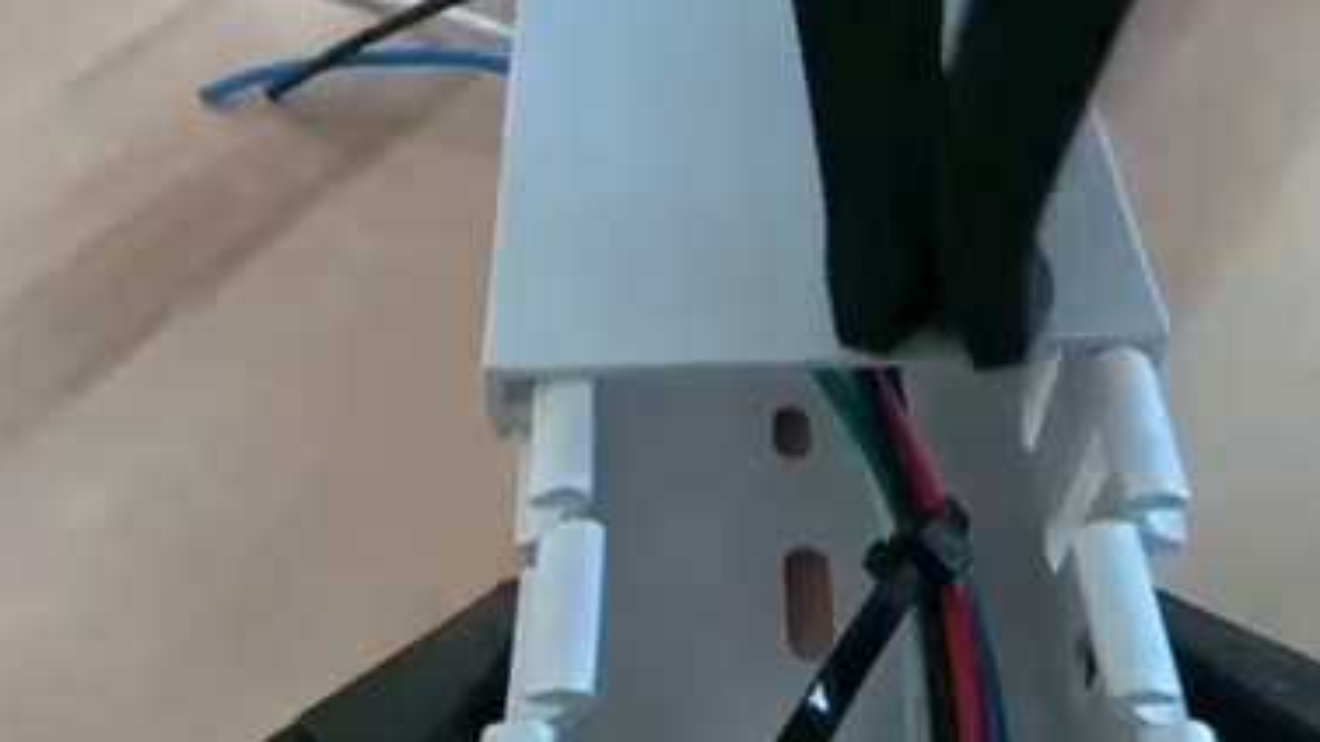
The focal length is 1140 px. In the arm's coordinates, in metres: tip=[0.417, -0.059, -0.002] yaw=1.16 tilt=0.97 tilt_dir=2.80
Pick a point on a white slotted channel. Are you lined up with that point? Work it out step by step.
White slotted channel: pixel (681, 614)
Where the gripper would land if lowered straight down: (837, 660)
Offset right in the picture ≈ -0.015 m
Offset up in the picture ≈ 0.005 m
Picture right, in the arm's axes = (cos(yaw), sin(yaw)) = (cos(1.16), sin(1.16)) = (0.399, 0.917)
Picture up, in the arm's axes = (-sin(yaw), cos(yaw)) = (-0.917, 0.399)
Move = offset right × picture right + offset up × picture up = -0.015 × (0.399, 0.917) + 0.005 × (-0.917, 0.399) = (-0.011, -0.012) m
Target = tip + move = (0.417, -0.059) + (-0.011, -0.012) = (0.406, -0.071) m
Length of the move = √((-0.011)² + (-0.012)²) = 0.016 m
Lined up (within 0.02 m)? 0.016 < 0.02, so yes
